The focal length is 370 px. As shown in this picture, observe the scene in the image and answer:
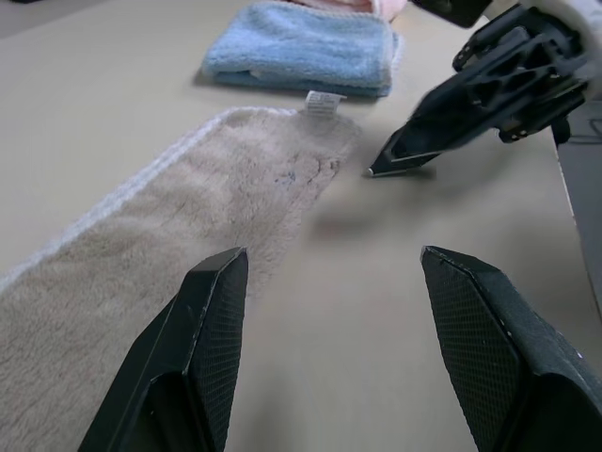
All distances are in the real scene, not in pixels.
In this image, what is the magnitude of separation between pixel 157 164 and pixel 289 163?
0.080 m

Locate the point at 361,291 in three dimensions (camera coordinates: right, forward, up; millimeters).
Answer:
(27, 167, -29)

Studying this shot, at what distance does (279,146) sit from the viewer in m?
0.236

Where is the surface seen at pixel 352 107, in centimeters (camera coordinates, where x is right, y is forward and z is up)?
(4.0, 28.9, 9.3)

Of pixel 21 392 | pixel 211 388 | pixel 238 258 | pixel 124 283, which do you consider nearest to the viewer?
pixel 211 388

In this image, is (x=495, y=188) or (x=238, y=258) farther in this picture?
(x=495, y=188)

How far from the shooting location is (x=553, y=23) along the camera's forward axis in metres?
0.169

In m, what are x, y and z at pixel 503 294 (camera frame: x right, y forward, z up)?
(0.038, 0.070, -0.013)

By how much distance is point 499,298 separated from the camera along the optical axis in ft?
0.226

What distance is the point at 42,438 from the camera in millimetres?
116

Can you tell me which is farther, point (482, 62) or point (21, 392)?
point (482, 62)

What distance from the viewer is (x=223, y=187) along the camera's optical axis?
0.208 m

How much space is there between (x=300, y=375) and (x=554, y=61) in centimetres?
17.5

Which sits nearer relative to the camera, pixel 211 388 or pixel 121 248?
pixel 211 388

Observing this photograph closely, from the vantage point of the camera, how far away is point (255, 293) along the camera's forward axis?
162 mm

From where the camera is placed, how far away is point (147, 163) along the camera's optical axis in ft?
0.740

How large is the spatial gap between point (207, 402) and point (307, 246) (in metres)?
0.123

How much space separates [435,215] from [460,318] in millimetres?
133

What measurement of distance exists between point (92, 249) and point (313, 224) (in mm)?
107

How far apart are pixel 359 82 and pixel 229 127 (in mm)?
111

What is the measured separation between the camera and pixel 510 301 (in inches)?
2.69

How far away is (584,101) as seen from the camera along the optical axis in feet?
0.587

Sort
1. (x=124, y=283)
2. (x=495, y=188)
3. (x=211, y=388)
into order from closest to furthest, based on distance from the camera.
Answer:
(x=211, y=388), (x=124, y=283), (x=495, y=188)
